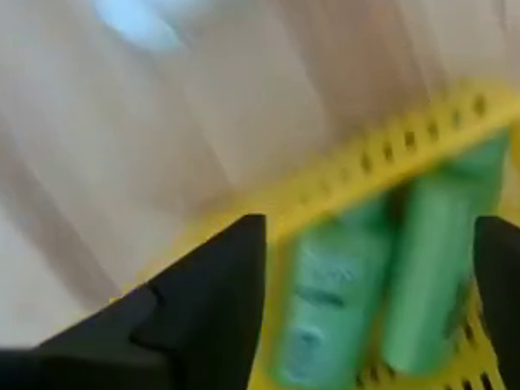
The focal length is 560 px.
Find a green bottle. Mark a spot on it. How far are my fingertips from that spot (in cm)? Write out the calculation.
Where the fingertips would meet: pixel (373, 236), depth ≈ 10.9 cm
Green bottle: pixel (342, 259), depth ≈ 17.7 cm
Forward = object depth - fingertip depth = 17.7 - 10.9 = 6.8 cm
Right of the fingertips ≈ -0.3 cm
Down from the fingertips ≈ 1.9 cm
Straight-line distance = √(forward² + right² + down²) = √(6.8² + (-0.3)² + 1.9²) = 7.1 cm
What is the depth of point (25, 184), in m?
0.211
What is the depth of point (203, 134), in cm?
20.2
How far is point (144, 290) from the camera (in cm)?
7.4
